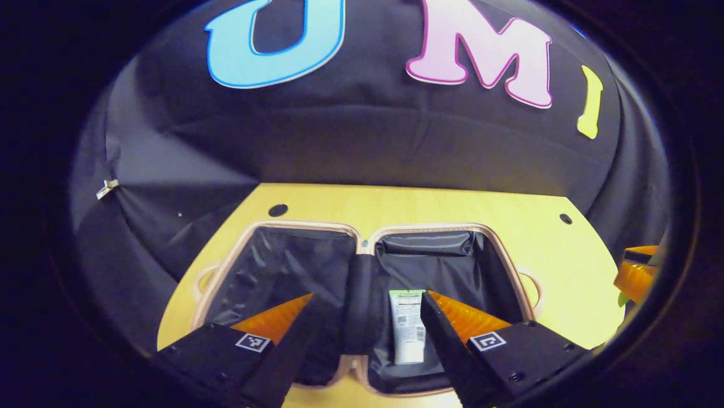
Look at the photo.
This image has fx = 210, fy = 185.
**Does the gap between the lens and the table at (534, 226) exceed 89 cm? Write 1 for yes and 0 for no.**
0

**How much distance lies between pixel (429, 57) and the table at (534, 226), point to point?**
About 53.1 cm.

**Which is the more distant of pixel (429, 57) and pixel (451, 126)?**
Pixel (451, 126) is further away.

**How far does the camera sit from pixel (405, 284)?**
The depth is 29.7 cm.

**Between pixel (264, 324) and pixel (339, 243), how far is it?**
Estimated: 24.8 cm.

